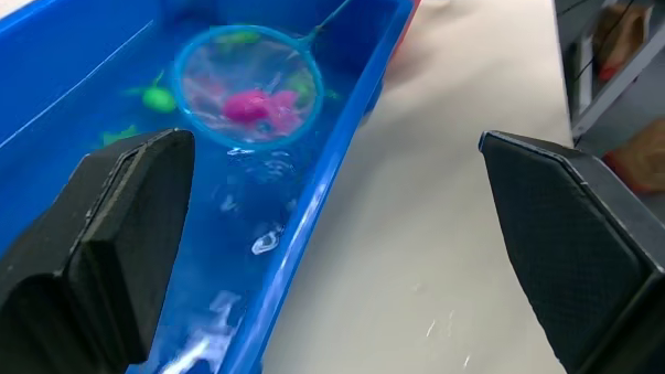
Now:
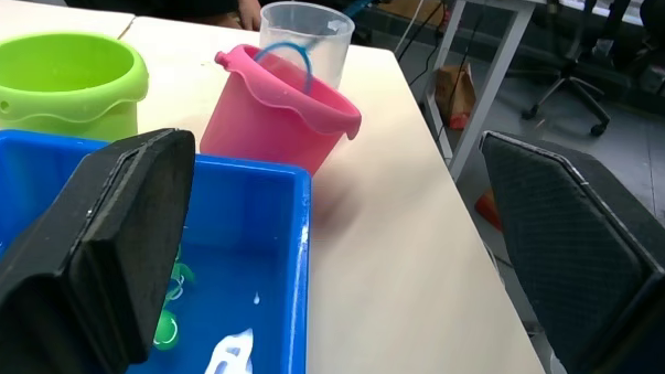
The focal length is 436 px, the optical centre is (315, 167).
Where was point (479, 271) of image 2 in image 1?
hidden
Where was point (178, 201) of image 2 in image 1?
on the gripper
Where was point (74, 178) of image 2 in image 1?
on the gripper
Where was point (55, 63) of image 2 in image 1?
out of view
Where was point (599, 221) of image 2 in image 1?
on the gripper
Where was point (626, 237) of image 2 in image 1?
on the gripper
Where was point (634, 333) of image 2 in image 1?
on the gripper
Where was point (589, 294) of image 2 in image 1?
on the gripper
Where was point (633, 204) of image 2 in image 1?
on the gripper
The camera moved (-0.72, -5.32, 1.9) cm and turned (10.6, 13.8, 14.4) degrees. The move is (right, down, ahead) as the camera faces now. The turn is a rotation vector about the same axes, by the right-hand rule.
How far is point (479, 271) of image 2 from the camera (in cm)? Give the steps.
Same point in image 1: hidden, so can't triangulate
Estimated depth ≈ 34.0 cm
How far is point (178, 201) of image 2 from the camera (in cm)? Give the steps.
Same point in image 1: it moves with the camera, so can't triangulate
Estimated depth ≈ 8.8 cm
